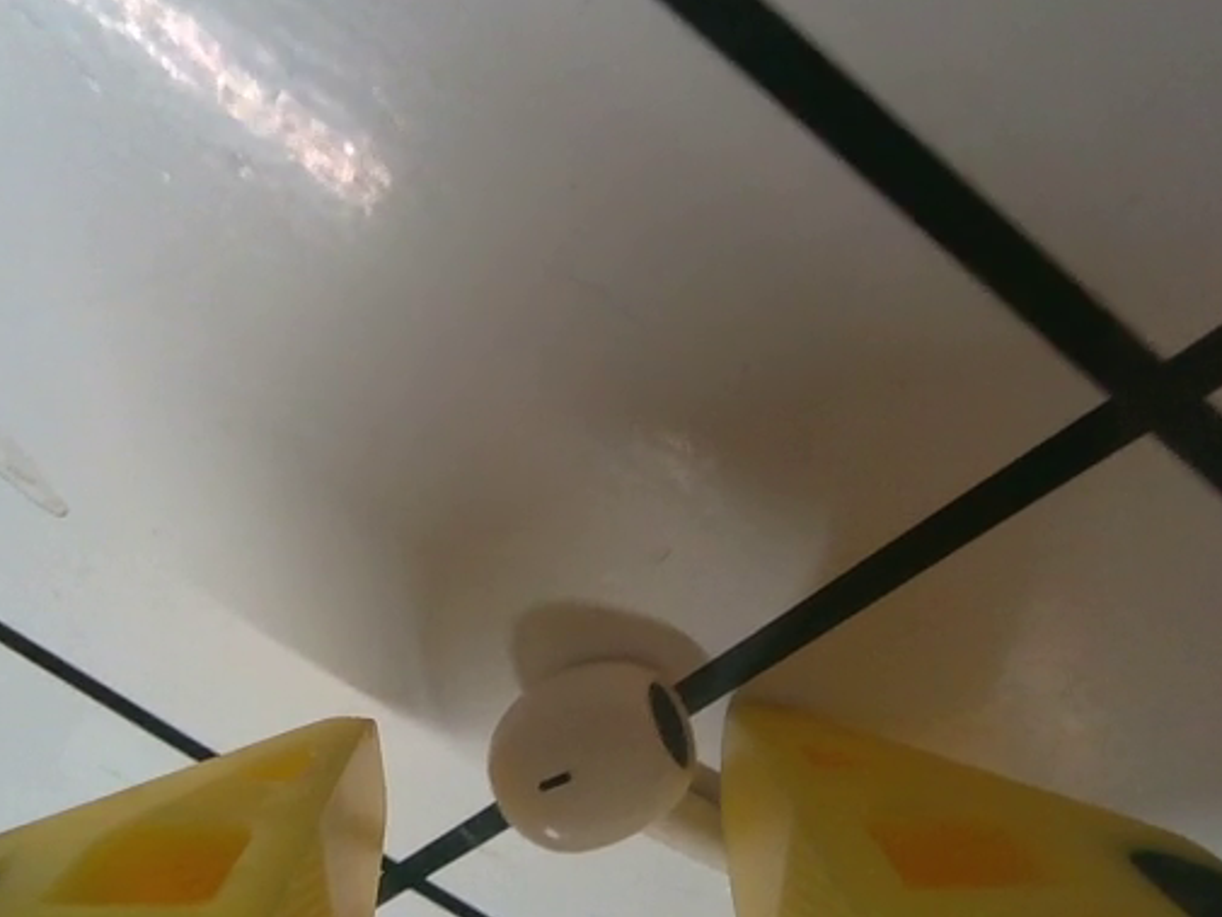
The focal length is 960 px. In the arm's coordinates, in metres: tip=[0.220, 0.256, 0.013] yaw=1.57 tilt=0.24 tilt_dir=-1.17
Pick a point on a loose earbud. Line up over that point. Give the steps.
Loose earbud: at (589, 756)
Going straight down, the gripper lands at: (548, 761)
Error right in the picture ≈ 0.005 m
Error up in the picture ≈ 0.007 m
Picture right, in the arm's axes = (cos(yaw), sin(yaw)) = (cos(1.57), sin(1.57)) = (0.001, 1.000)
Picture up, in the arm's axes = (-sin(yaw), cos(yaw)) = (-1.000, 0.001)
Move = error right × picture right + error up × picture up = 0.005 × (0.001, 1.000) + 0.007 × (-1.000, 0.001) = (-0.007, 0.005) m
Goal = tip + move = (0.220, 0.256) + (-0.007, 0.005) = (0.213, 0.261) m
Distance to move = √((-0.007)² + 0.005²) = 0.009 m
Lined up to begin with (within 0.02 m)? 0.009 < 0.02, so yes
